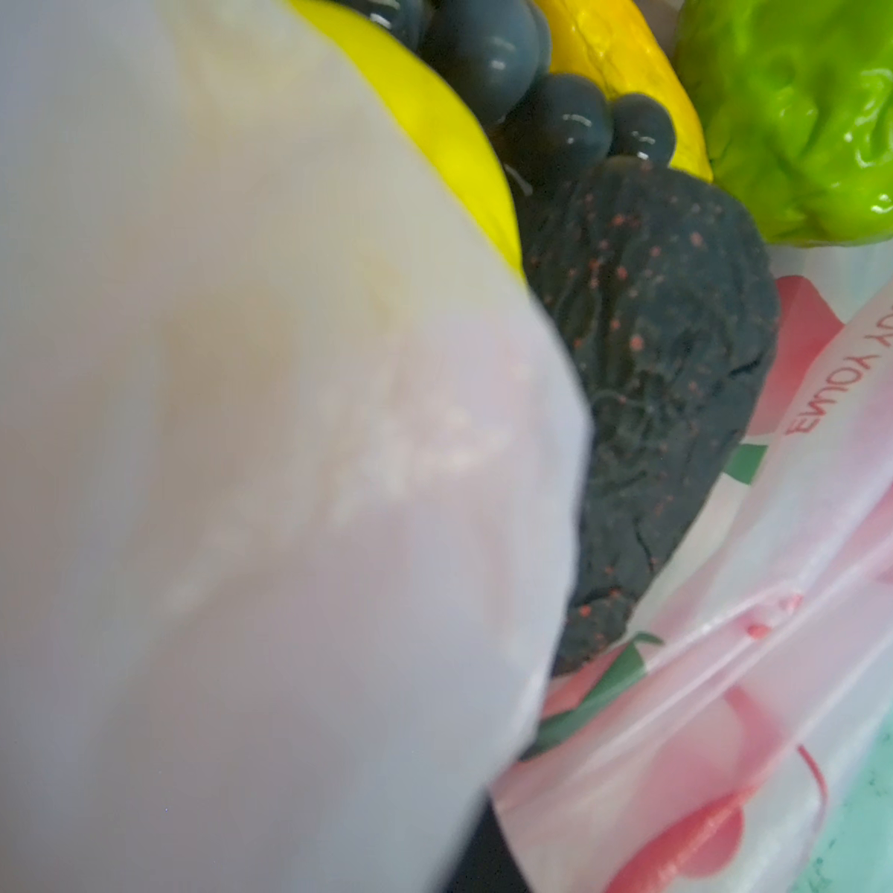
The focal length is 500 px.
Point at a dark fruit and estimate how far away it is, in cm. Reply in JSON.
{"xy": [643, 125], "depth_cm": 10.3}
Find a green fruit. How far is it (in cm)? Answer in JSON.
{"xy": [856, 103], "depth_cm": 11.2}
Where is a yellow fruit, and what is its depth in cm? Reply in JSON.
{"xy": [603, 42], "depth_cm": 10.9}
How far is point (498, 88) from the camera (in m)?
0.099
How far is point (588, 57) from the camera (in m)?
0.108
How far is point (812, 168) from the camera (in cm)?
11.8
